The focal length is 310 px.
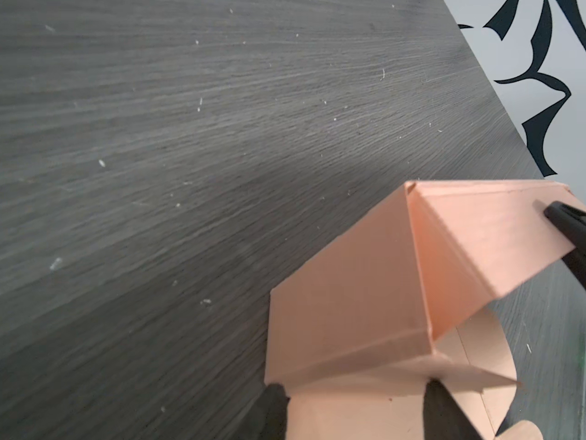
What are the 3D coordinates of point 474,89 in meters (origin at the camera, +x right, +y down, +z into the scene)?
(0.283, -0.191, 0.439)

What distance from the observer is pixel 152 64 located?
0.180 m

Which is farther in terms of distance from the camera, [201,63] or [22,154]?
[201,63]

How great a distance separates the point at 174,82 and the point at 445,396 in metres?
0.186

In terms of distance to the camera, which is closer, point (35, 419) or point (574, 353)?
point (35, 419)

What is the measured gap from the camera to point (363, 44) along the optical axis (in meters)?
0.305

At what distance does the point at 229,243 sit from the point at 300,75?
0.140m

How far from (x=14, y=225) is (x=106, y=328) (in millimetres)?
45

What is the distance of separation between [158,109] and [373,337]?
0.148 m

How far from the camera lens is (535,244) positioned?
96mm

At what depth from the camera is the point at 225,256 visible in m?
0.161

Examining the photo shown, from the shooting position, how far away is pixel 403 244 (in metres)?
0.087

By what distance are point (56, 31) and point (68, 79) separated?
0.024m

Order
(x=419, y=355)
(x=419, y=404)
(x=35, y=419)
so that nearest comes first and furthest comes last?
1. (x=419, y=355)
2. (x=35, y=419)
3. (x=419, y=404)

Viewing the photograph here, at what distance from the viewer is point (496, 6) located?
0.503 meters

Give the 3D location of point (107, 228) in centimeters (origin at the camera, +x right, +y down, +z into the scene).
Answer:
(-7.3, 0.3, 14.2)

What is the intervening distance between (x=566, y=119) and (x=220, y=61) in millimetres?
607

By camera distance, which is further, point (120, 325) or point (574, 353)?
point (574, 353)

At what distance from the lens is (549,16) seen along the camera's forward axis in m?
0.451

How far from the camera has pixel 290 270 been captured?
0.572 feet

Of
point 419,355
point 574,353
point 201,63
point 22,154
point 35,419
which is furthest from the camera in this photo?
point 574,353

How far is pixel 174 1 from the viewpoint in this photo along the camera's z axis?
0.665ft

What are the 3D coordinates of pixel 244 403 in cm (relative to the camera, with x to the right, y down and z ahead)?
(-2.0, 7.5, 14.1)
